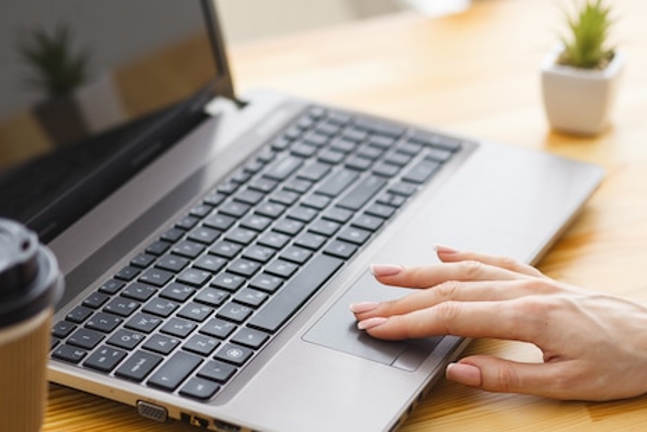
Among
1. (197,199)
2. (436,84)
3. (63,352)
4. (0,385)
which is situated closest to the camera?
(0,385)

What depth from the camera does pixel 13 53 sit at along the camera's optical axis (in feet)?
2.81

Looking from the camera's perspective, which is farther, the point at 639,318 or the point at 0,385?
the point at 639,318

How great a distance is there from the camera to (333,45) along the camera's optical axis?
1315 millimetres

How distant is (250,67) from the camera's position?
1.26 meters

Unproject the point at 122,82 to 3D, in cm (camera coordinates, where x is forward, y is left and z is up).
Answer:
(97, 18, 12)

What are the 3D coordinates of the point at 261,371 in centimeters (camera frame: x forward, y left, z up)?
(72, 4, -10)

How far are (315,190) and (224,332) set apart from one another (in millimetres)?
227

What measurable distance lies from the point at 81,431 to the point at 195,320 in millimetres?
108

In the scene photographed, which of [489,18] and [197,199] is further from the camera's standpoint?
[489,18]

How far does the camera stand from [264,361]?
0.73 m

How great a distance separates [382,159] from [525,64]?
1.05 ft

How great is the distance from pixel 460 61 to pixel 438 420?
2.05ft

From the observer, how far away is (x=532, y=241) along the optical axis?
88cm

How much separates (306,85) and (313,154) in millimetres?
237

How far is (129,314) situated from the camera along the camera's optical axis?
773 mm

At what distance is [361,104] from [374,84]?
53mm

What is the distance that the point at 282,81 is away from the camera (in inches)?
48.4

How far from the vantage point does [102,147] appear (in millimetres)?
944

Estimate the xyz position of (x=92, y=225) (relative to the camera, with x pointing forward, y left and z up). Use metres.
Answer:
(0.89, 0.19, -0.01)

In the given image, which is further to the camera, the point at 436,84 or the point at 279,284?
the point at 436,84

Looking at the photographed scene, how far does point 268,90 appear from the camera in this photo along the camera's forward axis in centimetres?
111

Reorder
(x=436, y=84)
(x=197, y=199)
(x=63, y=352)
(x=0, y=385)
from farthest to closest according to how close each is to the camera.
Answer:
(x=436, y=84) → (x=197, y=199) → (x=63, y=352) → (x=0, y=385)
